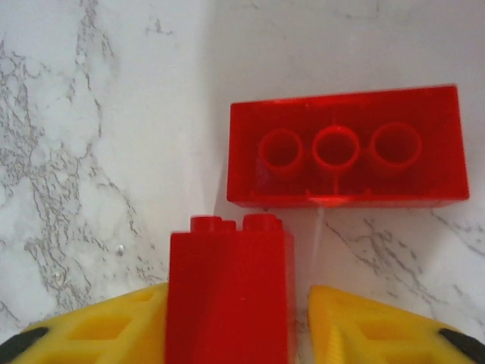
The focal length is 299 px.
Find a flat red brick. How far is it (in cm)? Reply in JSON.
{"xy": [345, 148], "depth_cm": 8.7}
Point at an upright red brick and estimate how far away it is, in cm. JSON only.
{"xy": [228, 288], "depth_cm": 7.6}
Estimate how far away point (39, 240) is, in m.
0.13
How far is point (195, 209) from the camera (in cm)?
11.6
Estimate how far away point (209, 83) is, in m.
0.13
